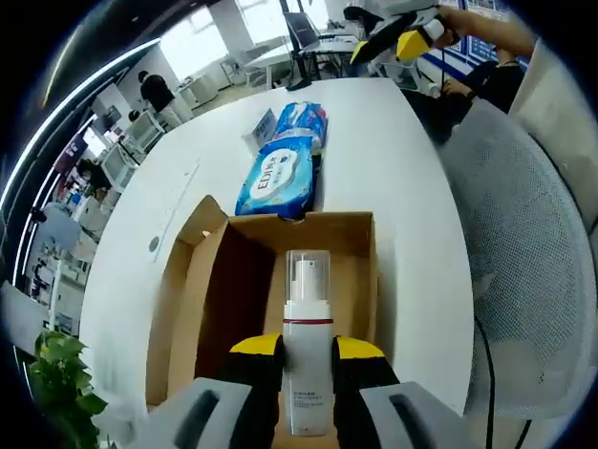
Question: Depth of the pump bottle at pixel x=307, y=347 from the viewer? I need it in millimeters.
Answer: 90 millimeters

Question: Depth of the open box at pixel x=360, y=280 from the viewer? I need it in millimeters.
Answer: 227 millimeters

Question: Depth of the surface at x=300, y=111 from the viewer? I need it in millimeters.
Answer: 372 millimeters

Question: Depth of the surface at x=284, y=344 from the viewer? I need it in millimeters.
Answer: 94 millimeters

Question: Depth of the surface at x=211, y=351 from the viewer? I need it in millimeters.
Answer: 160 millimeters

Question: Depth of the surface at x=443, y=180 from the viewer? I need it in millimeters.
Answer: 271 millimeters

